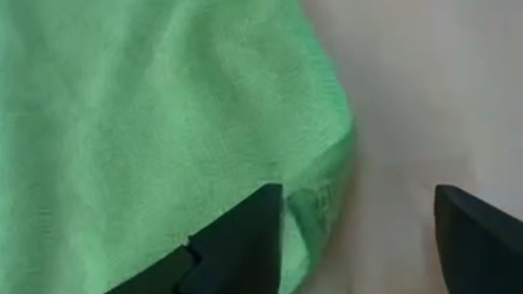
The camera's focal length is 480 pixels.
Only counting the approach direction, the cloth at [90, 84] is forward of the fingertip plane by 0.06 m.
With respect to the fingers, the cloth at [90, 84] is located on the left.
